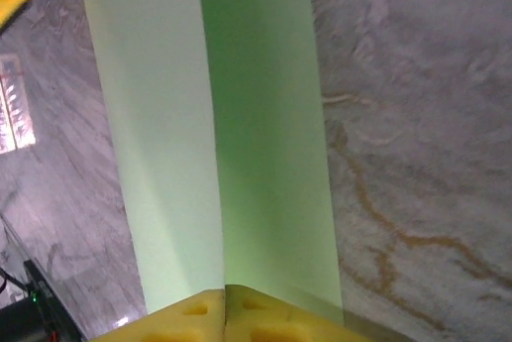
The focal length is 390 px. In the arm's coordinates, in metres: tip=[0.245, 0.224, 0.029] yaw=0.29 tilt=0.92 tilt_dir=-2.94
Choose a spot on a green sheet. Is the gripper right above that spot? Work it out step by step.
Green sheet: at (203, 36)
Where the gripper would land: (264, 284)
Offset right in the picture ≈ -0.021 m
Offset up in the picture ≈ 0.060 m
Picture right, in the arm's axes = (cos(yaw), sin(yaw)) = (cos(0.29), sin(0.29)) = (0.958, 0.286)
Picture up, in the arm's axes = (-sin(yaw), cos(yaw)) = (-0.286, 0.958)
Move = offset right × picture right + offset up × picture up = -0.021 × (0.958, 0.286) + 0.060 × (-0.286, 0.958) = (-0.037, 0.051) m
Goal = tip + move = (0.245, 0.224) + (-0.037, 0.051) = (0.208, 0.275) m
Distance to move = √((-0.037)² + 0.051²) = 0.063 m
Lined up (within 0.02 m)? 0.063 ≥ 0.02, so no
